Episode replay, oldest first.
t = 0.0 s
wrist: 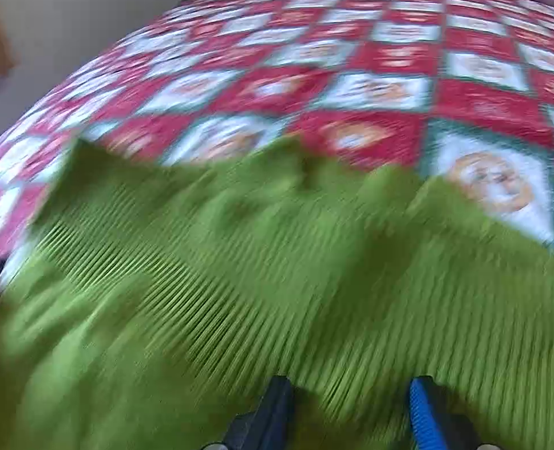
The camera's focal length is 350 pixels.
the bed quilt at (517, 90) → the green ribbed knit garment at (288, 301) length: 11.1 inches.
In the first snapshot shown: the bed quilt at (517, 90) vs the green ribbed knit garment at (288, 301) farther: The bed quilt.
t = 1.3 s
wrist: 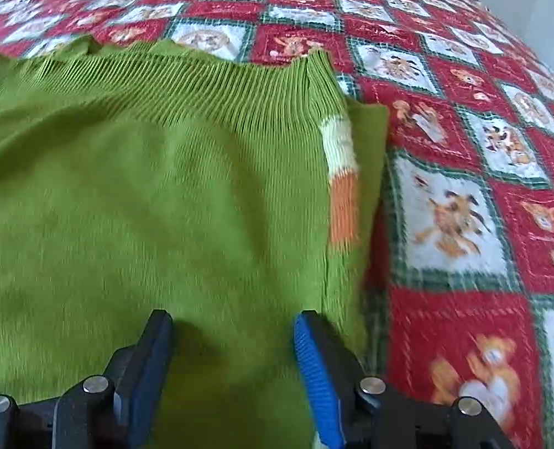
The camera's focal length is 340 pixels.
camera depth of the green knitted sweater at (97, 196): 5.6 inches.
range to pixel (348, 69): 10.5 inches.
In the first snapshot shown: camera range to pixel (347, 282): 5.2 inches.
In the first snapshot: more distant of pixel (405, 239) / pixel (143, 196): Pixel (143, 196).
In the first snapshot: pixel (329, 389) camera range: 4.2 inches.
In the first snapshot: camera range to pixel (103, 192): 8.2 inches.
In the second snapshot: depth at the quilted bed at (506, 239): 6.7 inches.
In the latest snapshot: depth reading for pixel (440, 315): 5.3 inches.
